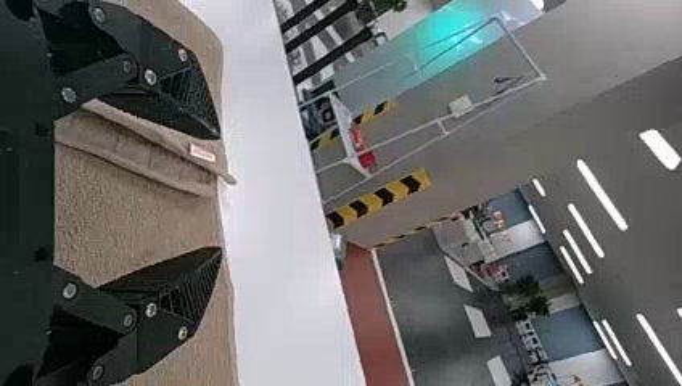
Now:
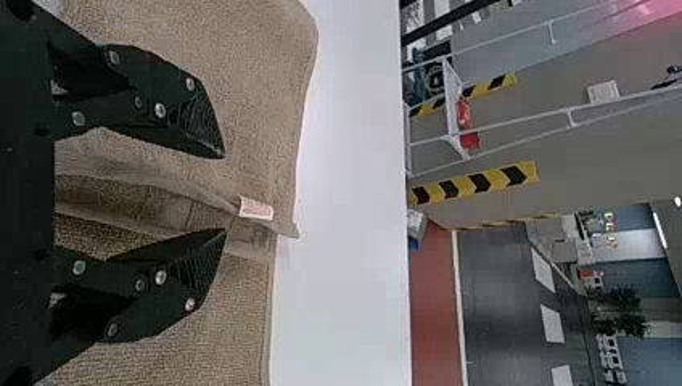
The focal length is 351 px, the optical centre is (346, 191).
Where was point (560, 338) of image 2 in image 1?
[487, 332]
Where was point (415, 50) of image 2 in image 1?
[305, 91]
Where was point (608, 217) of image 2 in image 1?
[498, 216]
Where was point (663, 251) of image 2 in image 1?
[544, 236]
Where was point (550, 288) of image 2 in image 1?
[468, 288]
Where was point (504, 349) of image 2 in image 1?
[442, 353]
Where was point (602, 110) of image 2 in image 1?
[463, 117]
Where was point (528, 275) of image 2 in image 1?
[447, 280]
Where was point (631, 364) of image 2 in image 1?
[547, 340]
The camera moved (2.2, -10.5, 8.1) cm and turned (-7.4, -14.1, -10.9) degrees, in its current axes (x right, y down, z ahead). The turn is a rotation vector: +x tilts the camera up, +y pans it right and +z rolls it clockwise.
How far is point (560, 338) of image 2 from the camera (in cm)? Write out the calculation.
Same point in image 1: (487, 332)
Lens distortion: small
With the camera's turn undone = (487, 332) rotated by (7.4, 14.1, 10.9) degrees = (560, 330)
Disparity in y = 330 - 338 = -8 px, too small to triangulate
Estimated depth ≈ 644.8 cm
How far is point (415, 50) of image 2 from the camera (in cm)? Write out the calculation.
Same point in image 1: (305, 91)
Lens distortion: small
With the camera's turn undone = (305, 91) rotated by (7.4, 14.1, 10.9) degrees = (417, 41)
Disparity in y = 41 - 50 = -9 px, too small to triangulate
Estimated depth ≈ 269.4 cm
